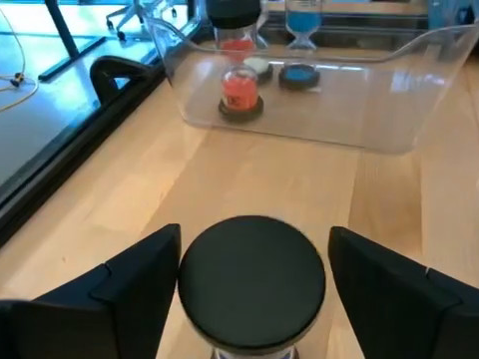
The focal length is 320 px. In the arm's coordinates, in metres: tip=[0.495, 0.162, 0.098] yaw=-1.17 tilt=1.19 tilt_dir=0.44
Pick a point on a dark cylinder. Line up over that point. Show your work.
Dark cylinder: at (250, 271)
Where the gripper would land: (253, 239)
Gap right in the picture: about -0.002 m
Gap up in the picture: about -0.013 m
Picture right, in the arm's axes = (cos(yaw), sin(yaw)) = (cos(-1.17), sin(-1.17)) = (0.390, -0.921)
Picture up, in the arm's axes = (-sin(yaw), cos(yaw)) = (0.921, 0.390)
Move = gap right * picture right + gap up * picture up = -0.002 * (0.390, -0.921) + (-0.013) * (0.921, 0.390) = (-0.013, -0.003) m
Goal = tip + move = (0.495, 0.162) + (-0.013, -0.003) = (0.482, 0.159) m
Distance to move = sqrt((-0.013)^2 + (-0.003)^2) = 0.013 m
Lined up before moving (within 0.02 m)? 0.013 < 0.02, so yes
